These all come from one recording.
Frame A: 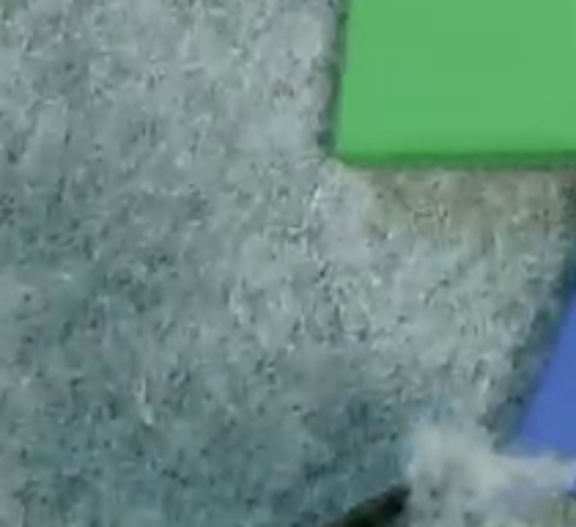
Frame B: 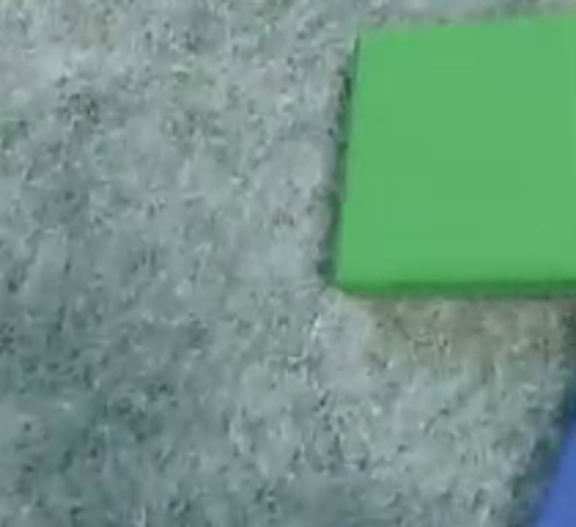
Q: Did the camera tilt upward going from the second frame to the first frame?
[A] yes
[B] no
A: B
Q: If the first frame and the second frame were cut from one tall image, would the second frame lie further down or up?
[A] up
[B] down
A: A
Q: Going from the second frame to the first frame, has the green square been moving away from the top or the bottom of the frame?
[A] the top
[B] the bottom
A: B
